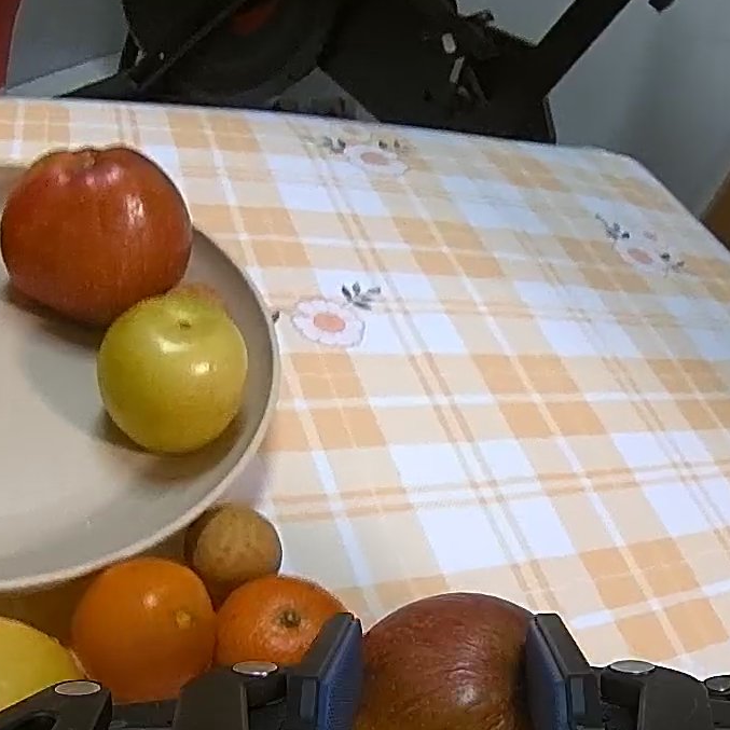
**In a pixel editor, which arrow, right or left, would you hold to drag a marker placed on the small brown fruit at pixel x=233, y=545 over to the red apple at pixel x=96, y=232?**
left

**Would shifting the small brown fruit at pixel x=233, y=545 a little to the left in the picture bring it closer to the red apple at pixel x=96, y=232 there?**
yes

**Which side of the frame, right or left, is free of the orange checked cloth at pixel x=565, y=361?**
left

